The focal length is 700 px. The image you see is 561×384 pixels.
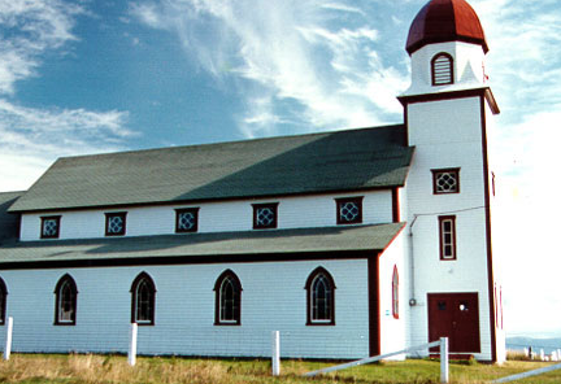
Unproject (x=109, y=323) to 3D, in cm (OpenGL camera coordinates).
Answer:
(-706, -545, -2865)

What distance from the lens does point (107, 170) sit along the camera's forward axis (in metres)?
37.2

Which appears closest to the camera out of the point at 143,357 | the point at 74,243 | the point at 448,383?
the point at 448,383

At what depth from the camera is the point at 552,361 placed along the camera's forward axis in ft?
106

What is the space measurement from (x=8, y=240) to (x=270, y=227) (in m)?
14.9

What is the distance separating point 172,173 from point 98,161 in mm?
6121

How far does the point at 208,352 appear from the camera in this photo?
1053 inches

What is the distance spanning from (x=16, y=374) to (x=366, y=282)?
1272 cm

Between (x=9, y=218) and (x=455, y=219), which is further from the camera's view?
(x=9, y=218)

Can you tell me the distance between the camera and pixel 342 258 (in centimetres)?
2568

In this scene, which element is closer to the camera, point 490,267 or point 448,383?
point 448,383

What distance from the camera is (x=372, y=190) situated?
2902 cm

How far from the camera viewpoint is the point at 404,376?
774 inches

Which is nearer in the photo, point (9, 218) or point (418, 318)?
point (418, 318)

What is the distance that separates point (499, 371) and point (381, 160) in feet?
36.4

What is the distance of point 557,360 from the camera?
34.1 meters

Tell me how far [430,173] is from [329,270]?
7.60 metres

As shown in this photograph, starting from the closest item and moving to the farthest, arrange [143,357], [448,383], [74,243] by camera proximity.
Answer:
1. [448,383]
2. [143,357]
3. [74,243]

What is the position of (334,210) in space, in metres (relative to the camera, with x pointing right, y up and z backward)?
(2.25, -0.79, -29.62)

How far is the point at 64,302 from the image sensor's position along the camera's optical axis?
29729 millimetres

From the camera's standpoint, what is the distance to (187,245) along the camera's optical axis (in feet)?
95.4

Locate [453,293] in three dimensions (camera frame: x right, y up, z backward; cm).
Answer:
(708, -418, -2921)

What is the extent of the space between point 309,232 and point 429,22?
11.1 meters
